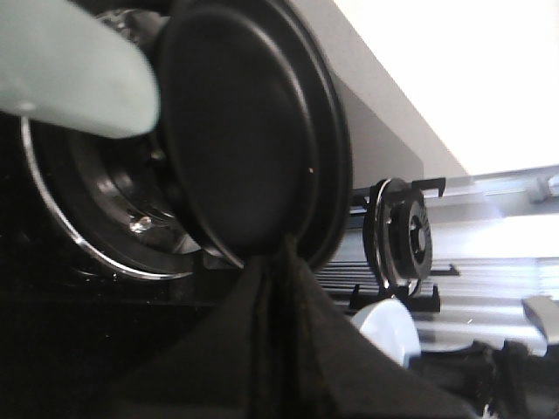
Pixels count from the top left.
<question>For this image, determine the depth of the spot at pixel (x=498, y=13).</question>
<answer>Estimated at 54.2 centimetres.</answer>
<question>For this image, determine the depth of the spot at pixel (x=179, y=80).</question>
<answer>Estimated at 20.5 centimetres.</answer>
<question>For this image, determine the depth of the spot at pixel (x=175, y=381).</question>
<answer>Estimated at 6.1 centimetres.</answer>
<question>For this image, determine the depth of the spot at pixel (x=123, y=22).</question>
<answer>Estimated at 24.6 centimetres.</answer>
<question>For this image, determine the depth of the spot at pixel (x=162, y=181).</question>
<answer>Estimated at 17.6 centimetres.</answer>
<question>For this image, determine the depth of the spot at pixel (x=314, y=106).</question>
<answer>Estimated at 29.5 centimetres.</answer>
